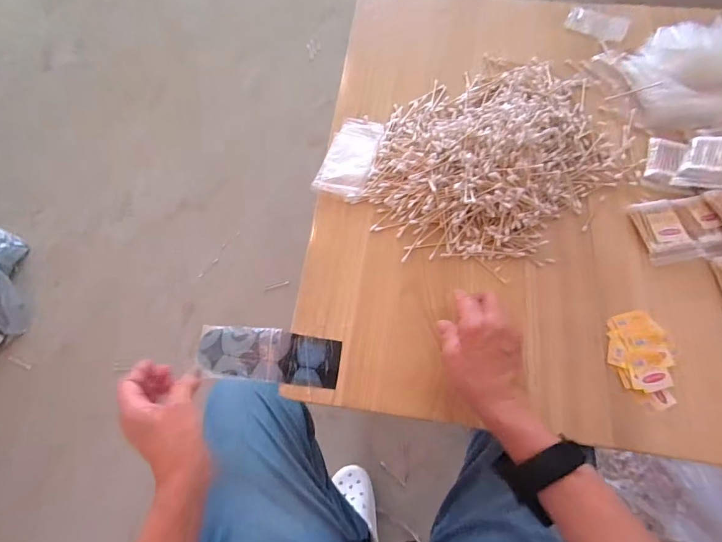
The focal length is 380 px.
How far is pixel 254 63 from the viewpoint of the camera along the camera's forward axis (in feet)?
4.454

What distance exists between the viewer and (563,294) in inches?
19.84

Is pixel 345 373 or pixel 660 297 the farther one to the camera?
pixel 660 297

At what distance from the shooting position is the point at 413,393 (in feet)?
1.467

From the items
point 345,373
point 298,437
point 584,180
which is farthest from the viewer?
point 584,180

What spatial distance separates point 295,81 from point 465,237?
1096mm

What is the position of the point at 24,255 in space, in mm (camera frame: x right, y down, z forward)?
(-960, -44, 1021)

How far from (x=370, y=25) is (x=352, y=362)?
602 millimetres

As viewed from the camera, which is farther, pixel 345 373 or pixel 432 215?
pixel 432 215

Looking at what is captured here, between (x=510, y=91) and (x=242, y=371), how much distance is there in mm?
577

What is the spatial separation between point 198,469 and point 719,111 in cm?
85.1

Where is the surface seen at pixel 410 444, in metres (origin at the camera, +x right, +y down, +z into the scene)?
(0.113, 0.406, 0.871)

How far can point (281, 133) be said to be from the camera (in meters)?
1.241

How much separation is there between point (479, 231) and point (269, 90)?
42.74 inches

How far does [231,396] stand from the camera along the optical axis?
485 millimetres

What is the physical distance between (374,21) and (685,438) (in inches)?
30.39

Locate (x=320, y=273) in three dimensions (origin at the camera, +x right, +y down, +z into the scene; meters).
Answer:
(-0.056, 0.005, 0.506)

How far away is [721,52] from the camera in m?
0.623

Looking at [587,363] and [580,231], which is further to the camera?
[580,231]

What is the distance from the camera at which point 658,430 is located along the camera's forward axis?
0.440 m

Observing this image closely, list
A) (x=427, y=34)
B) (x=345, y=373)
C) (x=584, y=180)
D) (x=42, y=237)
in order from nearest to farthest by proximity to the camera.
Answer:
1. (x=345, y=373)
2. (x=584, y=180)
3. (x=427, y=34)
4. (x=42, y=237)

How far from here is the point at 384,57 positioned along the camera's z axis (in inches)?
26.38

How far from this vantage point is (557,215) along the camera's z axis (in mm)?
552
